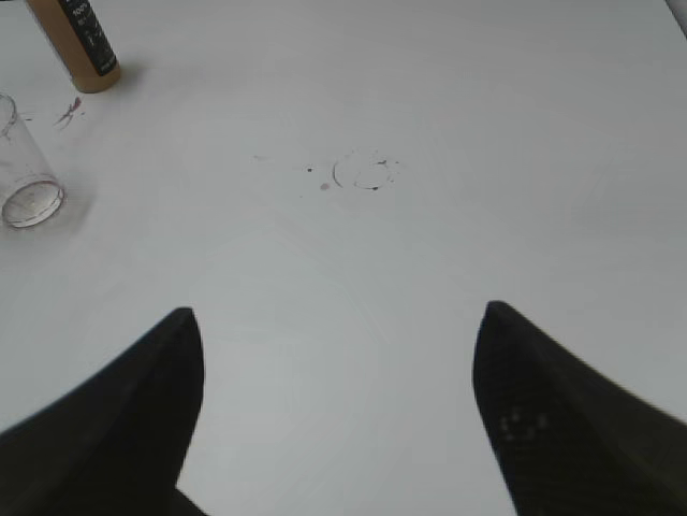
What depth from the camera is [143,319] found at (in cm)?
38.1

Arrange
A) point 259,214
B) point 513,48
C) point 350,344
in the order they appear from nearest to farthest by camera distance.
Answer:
1. point 350,344
2. point 259,214
3. point 513,48

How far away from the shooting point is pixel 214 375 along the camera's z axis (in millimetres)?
351

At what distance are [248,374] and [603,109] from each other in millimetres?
364

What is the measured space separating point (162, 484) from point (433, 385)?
256 millimetres

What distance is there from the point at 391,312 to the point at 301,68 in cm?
28.7

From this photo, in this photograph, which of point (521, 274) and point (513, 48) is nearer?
point (521, 274)

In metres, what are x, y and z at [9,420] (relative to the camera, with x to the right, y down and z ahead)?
(-0.221, 0.119, 0.348)

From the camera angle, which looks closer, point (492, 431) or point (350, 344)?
point (492, 431)

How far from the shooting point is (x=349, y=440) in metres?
0.319

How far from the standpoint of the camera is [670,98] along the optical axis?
0.453m

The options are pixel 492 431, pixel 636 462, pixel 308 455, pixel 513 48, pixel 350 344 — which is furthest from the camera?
pixel 513 48

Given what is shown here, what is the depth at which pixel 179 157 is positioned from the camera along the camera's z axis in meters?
0.474

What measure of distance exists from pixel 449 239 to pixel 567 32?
274mm

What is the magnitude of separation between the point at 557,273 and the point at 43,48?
1.925 feet

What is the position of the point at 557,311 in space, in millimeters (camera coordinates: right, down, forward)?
(141, 48, 353)

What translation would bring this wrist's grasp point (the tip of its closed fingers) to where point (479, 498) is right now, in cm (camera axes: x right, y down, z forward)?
(7.5, 11.8, 17.3)

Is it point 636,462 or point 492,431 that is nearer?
point 636,462

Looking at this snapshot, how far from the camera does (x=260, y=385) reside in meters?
0.344

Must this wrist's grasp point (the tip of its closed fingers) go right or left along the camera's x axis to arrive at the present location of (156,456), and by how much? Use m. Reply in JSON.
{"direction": "left", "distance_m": 0.032}

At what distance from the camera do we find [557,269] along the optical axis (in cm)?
37.1

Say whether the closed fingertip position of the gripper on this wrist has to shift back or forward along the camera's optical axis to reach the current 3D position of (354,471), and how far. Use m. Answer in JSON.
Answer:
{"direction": "forward", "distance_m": 0.187}

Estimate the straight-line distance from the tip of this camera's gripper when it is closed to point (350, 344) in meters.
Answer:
0.237

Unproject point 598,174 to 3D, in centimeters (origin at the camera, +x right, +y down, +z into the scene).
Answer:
(19.7, -5.0, 41.4)

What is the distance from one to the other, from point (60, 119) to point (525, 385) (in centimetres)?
54.7

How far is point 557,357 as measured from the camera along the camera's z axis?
0.310 ft

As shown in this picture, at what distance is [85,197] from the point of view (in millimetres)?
457
